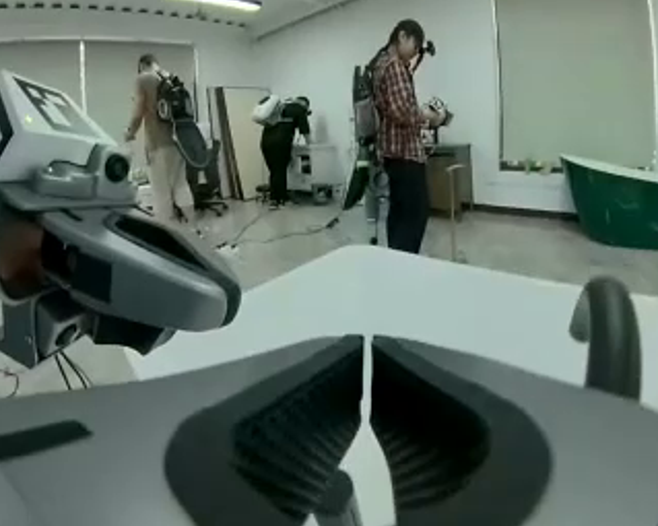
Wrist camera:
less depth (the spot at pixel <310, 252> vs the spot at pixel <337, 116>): the spot at pixel <310, 252>
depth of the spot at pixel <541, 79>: 244 cm
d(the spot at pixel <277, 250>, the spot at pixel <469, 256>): 168 cm
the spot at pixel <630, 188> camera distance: 178 cm
